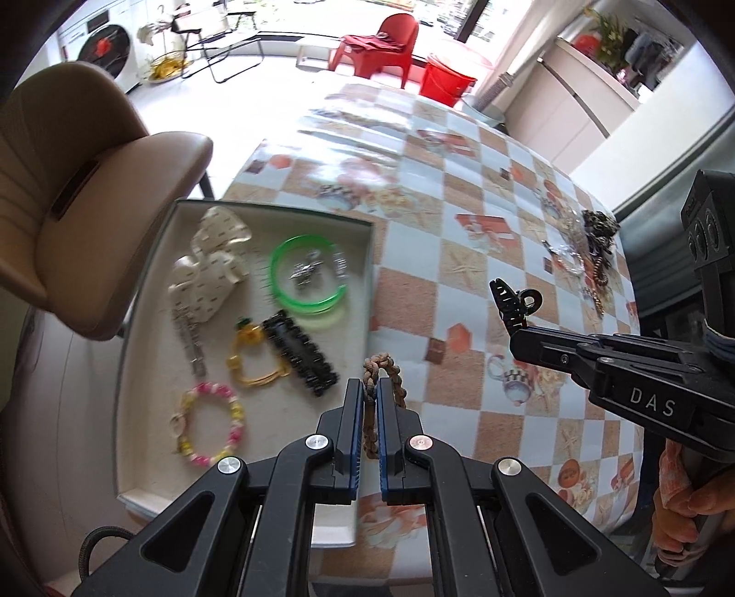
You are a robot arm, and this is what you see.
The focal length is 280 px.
[request] How far is it from the white scrunchie located at (209, 271) over to the surface at (244, 176)?
(1) 16cm
(2) 8cm
[reply] 1
[request] How far is it from the black hair clip located at (301, 354) over to the shallow white tray located at (138, 368)?
(1) 16cm
(2) 26cm
[reply] 1
[request] How far is it from the surface at (565, 385) over to the surface at (588, 234)?
(1) 7cm
(2) 12cm
(3) 20cm
(4) 32cm
[reply] 4
[request] How far is it from the surface at (355, 458) over to the surface at (374, 327)?
(1) 20cm
(2) 10cm
[reply] 1
[request] How far is it from the surface at (442, 106) over to the surface at (554, 194)?
(1) 10cm
(2) 28cm
(3) 6cm
(4) 17cm
[reply] 2
[request] Which of these is closer to the viewer: the surface at (588, 234) or the shallow white tray located at (138, 368)?
(1) the shallow white tray located at (138, 368)
(2) the surface at (588, 234)
[reply] 1
[request] Who is nearer to the camera, the white scrunchie located at (209, 271) or the surface at (565, 385)?
(1) the surface at (565, 385)
(2) the white scrunchie located at (209, 271)
[reply] 2
